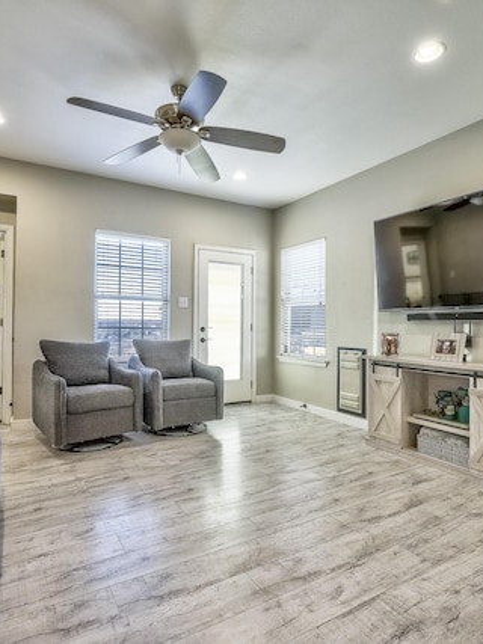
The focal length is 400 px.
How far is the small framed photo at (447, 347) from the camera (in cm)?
329.4
